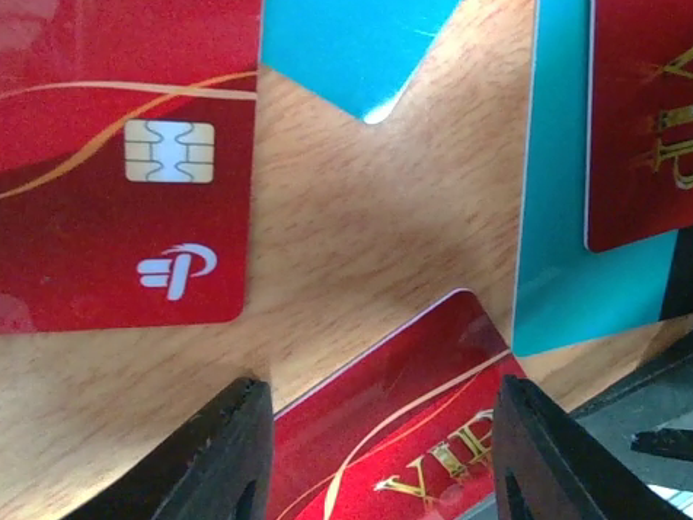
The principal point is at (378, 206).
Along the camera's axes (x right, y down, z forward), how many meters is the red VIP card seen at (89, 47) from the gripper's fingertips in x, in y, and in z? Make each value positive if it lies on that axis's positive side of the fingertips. (-0.035, -0.053, -0.029)
